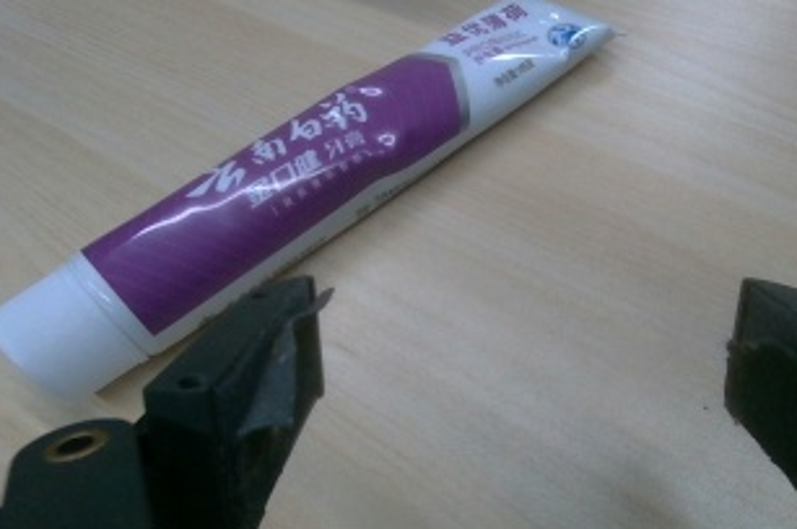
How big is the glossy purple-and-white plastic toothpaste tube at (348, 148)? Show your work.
Actual span ~ 18.4 cm
Edges: (21, 367), (559, 8)
Apparent span = sqrt((559 - 21)**2 + (367 - 8)**2) = 647 px
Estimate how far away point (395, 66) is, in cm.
16.9
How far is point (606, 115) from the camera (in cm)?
19.0
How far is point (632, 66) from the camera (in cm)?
20.2
